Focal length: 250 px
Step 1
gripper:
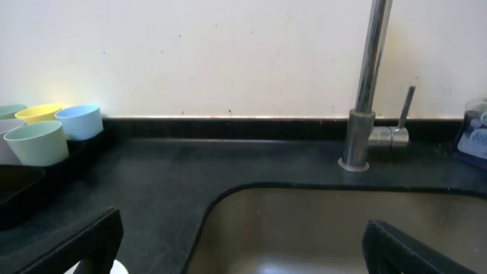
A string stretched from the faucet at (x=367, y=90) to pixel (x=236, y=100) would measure 0.233 m.
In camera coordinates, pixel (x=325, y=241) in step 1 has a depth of 0.411 m.
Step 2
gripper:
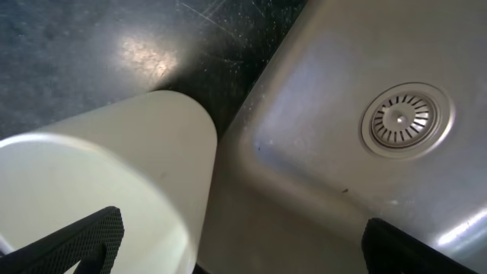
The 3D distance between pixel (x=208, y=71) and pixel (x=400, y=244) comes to 0.120 m.
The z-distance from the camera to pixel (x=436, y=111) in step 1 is 0.475 m.
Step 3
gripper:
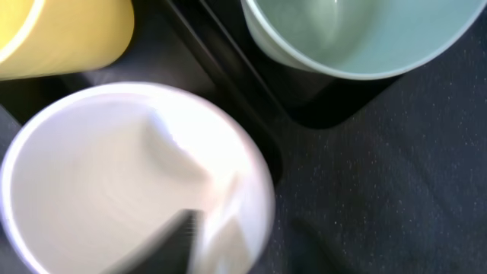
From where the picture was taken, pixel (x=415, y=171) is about 0.164 m away.
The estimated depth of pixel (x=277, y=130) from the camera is 0.154 m.
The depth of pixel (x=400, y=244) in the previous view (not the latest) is 0.076 m.
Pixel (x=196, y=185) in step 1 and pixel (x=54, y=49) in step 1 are 0.406 m apart.
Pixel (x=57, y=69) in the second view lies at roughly 0.151 m from the camera.
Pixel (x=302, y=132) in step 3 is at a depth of 0.155 m.
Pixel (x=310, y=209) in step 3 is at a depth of 0.164 m.
